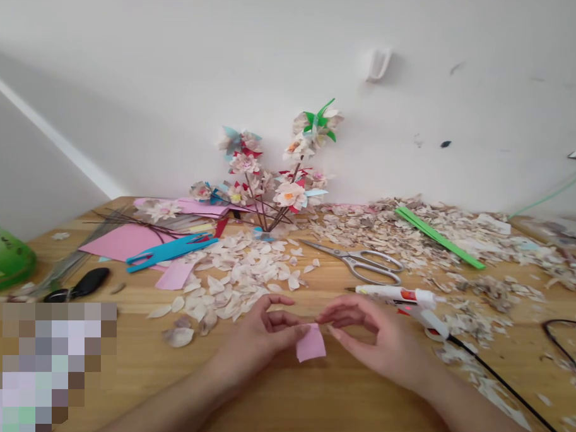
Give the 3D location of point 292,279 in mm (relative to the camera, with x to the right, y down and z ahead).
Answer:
(9, 148, 354)

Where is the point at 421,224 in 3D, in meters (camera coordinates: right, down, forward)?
(0.345, 0.029, 0.505)

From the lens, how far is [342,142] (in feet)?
1.583

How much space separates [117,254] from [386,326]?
47.0 centimetres

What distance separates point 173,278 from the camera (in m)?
0.344

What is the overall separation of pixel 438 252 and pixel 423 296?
0.846 ft

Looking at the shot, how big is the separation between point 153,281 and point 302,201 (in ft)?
1.035

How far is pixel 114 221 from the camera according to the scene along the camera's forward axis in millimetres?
498

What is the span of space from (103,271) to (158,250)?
0.296 ft

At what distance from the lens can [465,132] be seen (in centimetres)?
46.9

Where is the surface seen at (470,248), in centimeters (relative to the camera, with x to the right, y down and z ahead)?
(42.6, 9.9, 45.4)

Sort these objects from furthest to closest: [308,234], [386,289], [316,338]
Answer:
1. [308,234]
2. [386,289]
3. [316,338]

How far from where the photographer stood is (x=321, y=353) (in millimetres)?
218

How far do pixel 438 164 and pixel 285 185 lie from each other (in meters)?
0.444

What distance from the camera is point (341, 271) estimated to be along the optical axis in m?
0.382

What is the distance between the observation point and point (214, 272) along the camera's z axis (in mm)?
366

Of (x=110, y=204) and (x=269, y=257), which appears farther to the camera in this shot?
(x=110, y=204)

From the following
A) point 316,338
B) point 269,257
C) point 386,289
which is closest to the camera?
point 316,338

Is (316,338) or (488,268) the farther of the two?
(488,268)

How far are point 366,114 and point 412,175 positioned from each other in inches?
10.06

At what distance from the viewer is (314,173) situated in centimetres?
49.7

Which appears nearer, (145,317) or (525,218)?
(145,317)

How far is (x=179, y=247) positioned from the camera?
1.278ft
